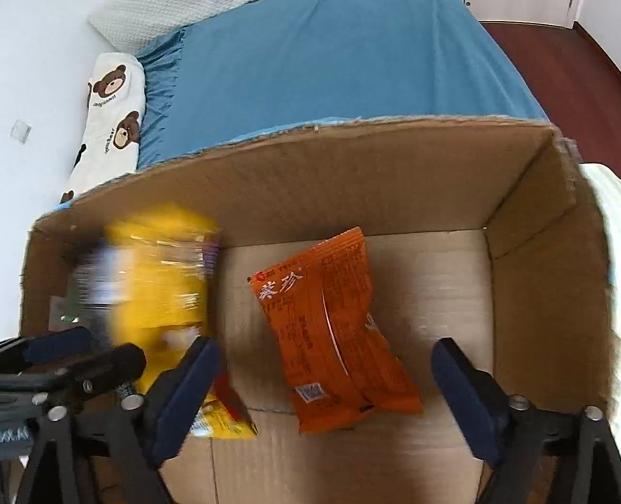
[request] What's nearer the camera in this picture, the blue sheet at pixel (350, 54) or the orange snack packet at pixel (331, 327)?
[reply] The orange snack packet.
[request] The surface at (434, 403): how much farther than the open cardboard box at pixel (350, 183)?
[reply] Roughly 2.1 cm farther from the camera.
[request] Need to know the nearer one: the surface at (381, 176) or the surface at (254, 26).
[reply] I'd say the surface at (381, 176).
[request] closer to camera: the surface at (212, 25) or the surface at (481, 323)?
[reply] The surface at (481, 323).
